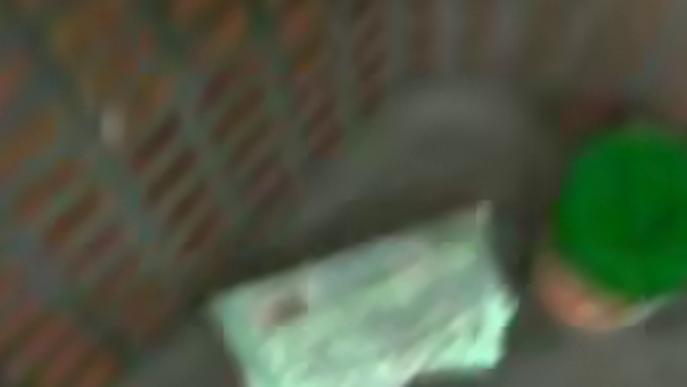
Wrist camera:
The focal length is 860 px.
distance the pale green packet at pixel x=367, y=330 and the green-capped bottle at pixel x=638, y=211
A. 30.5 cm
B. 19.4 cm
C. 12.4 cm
C.
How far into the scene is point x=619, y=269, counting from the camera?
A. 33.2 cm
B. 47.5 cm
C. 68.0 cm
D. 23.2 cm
A.
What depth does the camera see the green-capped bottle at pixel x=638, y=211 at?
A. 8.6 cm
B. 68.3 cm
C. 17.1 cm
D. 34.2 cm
D.
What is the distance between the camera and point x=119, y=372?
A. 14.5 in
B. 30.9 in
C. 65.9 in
A.
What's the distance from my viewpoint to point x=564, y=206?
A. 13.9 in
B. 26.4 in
A.
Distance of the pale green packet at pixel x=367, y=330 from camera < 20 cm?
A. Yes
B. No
B.
